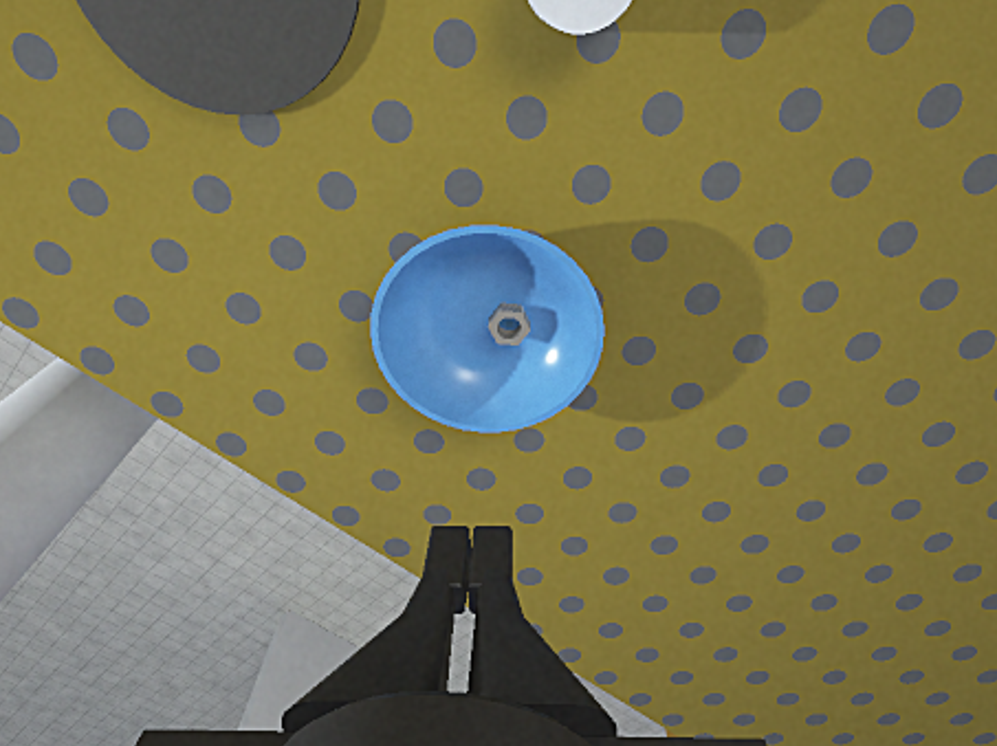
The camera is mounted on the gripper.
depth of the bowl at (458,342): 0.273 metres.
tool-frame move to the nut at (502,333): 0.005 metres right, 0.007 metres up and 0.117 metres forward.
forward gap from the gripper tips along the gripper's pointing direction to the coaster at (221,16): 0.116 metres.
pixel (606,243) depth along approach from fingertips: 0.125 metres.
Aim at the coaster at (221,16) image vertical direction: Up.
